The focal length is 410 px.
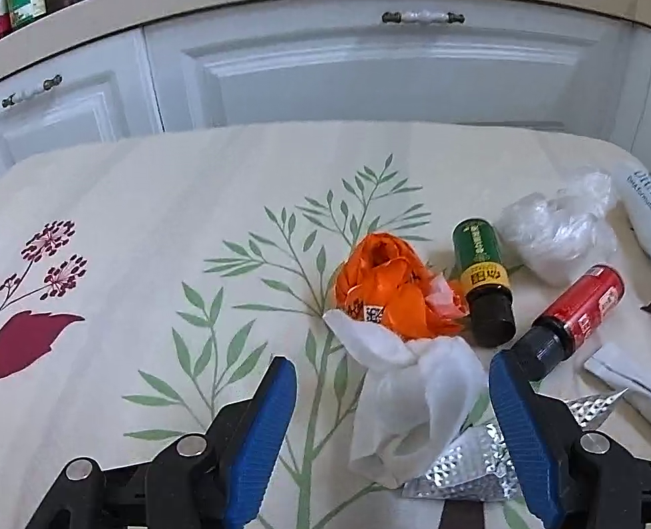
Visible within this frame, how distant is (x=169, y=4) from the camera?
42.9 cm

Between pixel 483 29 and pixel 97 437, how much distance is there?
0.639 metres

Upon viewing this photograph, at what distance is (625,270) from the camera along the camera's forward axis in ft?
0.624

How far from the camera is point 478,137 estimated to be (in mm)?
331

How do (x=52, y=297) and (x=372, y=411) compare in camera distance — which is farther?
(x=52, y=297)

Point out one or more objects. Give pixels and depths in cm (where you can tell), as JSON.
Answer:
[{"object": "crumpled white tissue", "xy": [420, 409], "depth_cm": 11.6}, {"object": "clear plastic bag", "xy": [553, 228]}, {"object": "floral tablecloth", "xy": [119, 242], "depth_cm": 25.8}, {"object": "foil blister pack", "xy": [470, 472], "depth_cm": 11.5}, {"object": "green bottle", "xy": [483, 275], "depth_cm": 17.2}, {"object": "red bottle", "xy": [580, 312], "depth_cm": 14.8}]

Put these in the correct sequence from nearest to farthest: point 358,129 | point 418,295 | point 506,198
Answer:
point 418,295 → point 506,198 → point 358,129

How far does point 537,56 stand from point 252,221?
21.90 inches

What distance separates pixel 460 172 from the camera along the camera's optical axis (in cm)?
28.5

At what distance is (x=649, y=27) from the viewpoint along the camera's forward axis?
0.445m

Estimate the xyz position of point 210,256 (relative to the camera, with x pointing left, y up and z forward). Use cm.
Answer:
(6.8, 0.4, 23.5)

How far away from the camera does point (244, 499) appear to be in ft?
0.243

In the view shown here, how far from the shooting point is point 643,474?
5.6 cm

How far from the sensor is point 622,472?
2.16 inches

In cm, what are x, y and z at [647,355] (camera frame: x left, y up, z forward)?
(-15.0, -4.4, 14.6)

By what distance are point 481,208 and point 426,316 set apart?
12.7cm

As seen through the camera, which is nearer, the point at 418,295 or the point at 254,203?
the point at 418,295

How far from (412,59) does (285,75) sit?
183 millimetres
